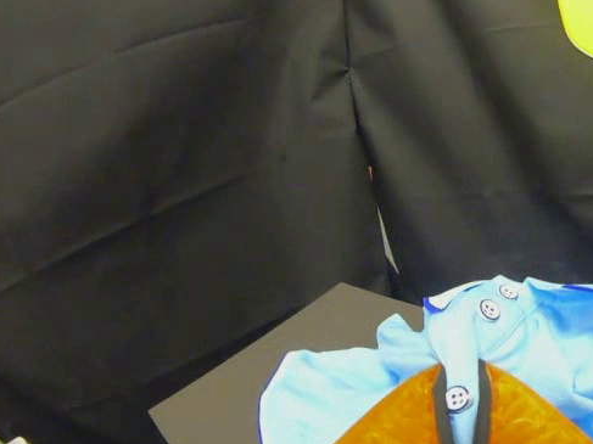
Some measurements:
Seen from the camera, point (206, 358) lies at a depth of 90 centimeters.
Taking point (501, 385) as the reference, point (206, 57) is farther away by 69 centimeters.
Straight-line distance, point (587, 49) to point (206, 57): 78 centimeters.
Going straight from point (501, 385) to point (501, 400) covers 1 centimeter.
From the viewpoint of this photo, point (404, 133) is 87 centimeters away.
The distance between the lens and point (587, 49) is 53 centimeters.
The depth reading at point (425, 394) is 11 centimeters.
